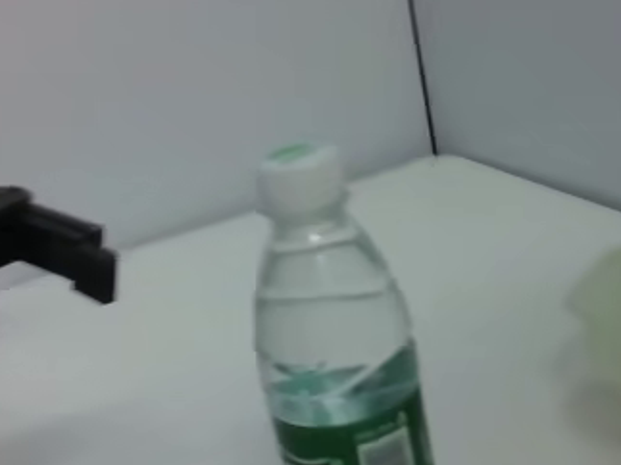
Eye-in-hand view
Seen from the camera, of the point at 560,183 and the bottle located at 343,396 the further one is the point at 560,183.
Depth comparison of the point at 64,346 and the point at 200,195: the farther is the point at 200,195.
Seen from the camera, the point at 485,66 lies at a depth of 93.5 cm.
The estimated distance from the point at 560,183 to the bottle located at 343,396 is 51.3 cm.
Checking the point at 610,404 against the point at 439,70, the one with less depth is the point at 610,404.
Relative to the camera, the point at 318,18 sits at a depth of 97.7 cm.
